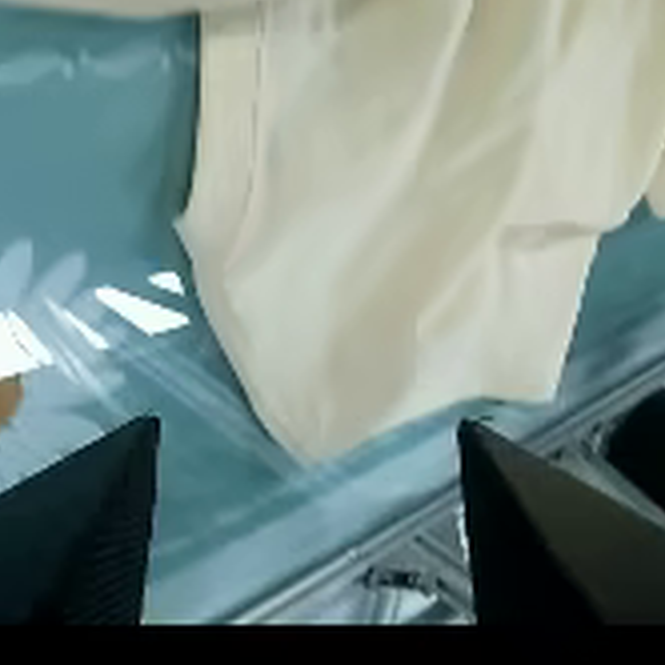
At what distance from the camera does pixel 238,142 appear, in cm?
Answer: Pixel 238,142 sits about 33.1 centimetres away.
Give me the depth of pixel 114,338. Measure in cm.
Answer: Maybe 33.9 centimetres.
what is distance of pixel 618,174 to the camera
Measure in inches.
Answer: That's 19.1 inches.
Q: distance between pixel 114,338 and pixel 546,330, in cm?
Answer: ~27.8 centimetres
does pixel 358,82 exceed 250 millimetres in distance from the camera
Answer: yes
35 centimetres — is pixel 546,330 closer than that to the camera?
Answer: no
